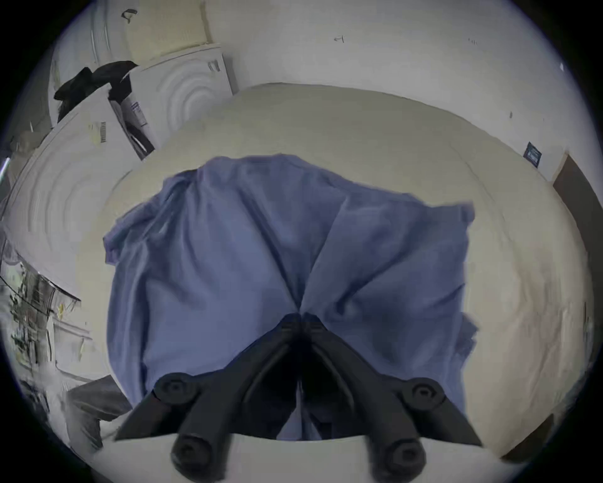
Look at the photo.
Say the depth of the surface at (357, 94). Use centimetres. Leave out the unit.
52.4

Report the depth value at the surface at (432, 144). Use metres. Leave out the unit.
0.262

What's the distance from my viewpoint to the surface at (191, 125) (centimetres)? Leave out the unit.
48.0

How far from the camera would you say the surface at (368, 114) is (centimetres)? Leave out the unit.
34.6

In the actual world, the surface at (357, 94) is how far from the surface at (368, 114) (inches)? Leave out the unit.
13.1

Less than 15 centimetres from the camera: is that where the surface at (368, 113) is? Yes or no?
No

